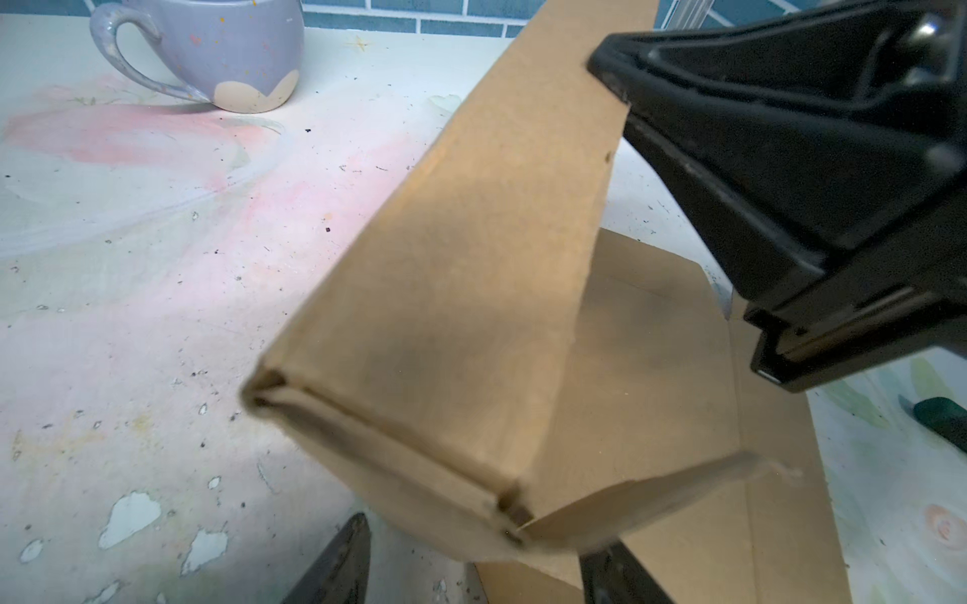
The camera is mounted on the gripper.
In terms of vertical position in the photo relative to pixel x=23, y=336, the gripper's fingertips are further down.
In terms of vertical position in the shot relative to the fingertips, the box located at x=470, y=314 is further up.
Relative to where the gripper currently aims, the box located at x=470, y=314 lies 0.0in right and 2.5in up.
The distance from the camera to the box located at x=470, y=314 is 2.4in.
